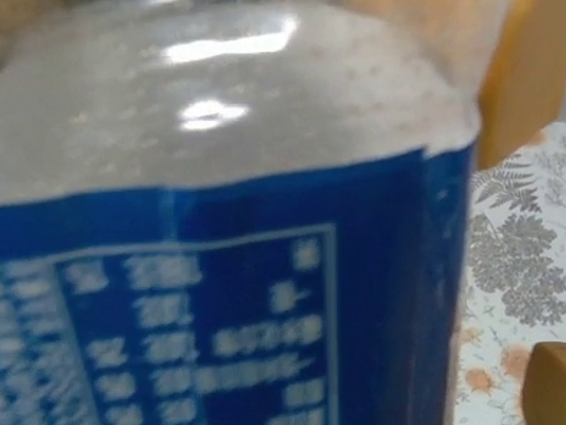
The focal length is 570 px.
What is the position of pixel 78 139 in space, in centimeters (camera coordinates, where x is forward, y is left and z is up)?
(4.9, 1.8, 0.6)

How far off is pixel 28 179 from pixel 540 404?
0.259 feet

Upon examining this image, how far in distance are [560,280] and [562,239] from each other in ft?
0.18

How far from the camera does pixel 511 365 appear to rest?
0.49 metres

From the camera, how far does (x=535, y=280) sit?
0.55m

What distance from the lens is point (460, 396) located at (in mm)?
482

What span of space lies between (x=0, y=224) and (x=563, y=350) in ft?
0.26

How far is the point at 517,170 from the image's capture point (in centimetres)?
66.5

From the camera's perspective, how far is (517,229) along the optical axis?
598mm

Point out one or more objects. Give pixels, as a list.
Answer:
- label (169,297)

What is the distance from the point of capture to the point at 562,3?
56 mm

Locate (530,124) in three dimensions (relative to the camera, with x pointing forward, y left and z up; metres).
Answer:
(0.063, -0.028, 0.010)

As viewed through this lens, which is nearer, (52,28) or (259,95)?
(259,95)

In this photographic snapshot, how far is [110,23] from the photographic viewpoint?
0.04m

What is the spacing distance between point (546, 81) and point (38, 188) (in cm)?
5.4

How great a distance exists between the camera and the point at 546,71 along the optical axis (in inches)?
2.36
